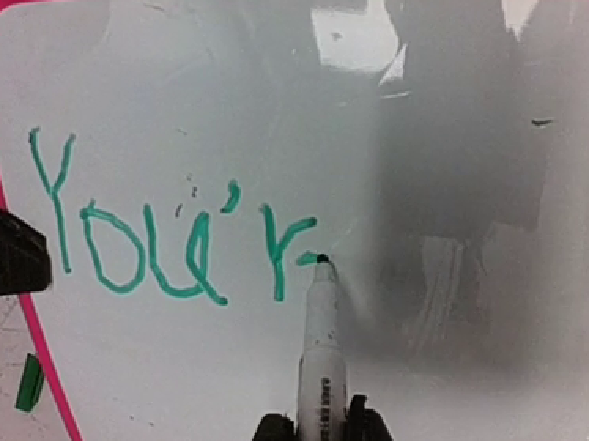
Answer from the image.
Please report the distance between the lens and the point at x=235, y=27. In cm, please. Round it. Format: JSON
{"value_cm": 12}
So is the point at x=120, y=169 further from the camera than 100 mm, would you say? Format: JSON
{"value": true}
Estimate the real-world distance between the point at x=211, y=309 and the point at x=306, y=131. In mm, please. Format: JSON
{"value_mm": 64}
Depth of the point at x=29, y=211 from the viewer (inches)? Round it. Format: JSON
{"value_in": 7}
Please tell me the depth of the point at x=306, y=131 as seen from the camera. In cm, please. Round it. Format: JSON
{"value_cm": 13}
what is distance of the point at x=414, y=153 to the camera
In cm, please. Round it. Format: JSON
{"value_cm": 13}
